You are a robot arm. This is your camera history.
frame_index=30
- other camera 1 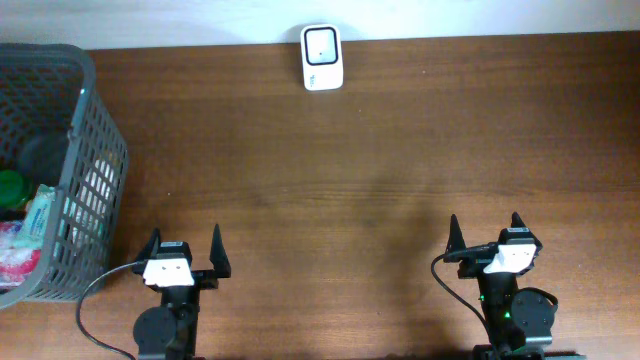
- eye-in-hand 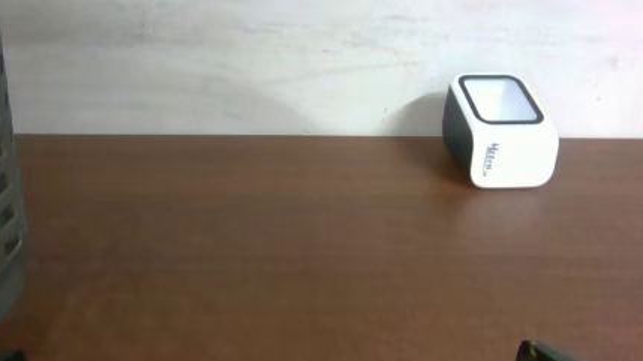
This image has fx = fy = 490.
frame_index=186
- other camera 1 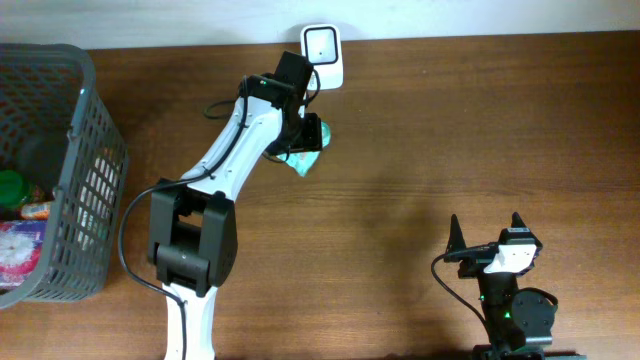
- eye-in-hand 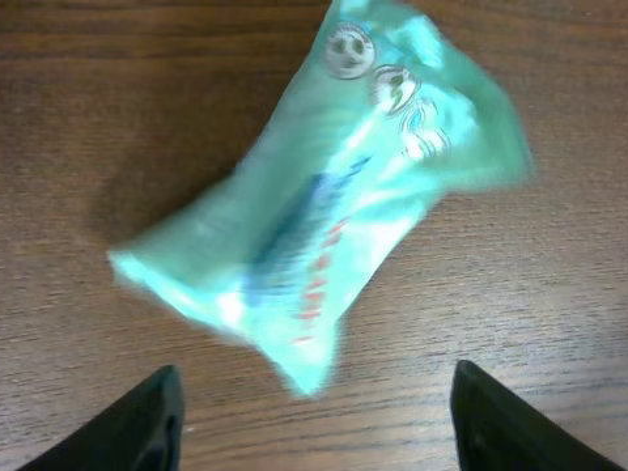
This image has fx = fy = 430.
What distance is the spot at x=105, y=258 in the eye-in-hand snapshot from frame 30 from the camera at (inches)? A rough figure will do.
15
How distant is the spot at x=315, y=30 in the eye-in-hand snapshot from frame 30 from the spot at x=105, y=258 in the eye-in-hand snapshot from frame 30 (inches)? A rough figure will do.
14
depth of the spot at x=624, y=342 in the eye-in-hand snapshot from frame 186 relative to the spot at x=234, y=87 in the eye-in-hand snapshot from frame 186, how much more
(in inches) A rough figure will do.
2
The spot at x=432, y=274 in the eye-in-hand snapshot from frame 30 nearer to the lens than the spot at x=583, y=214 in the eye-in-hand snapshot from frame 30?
yes
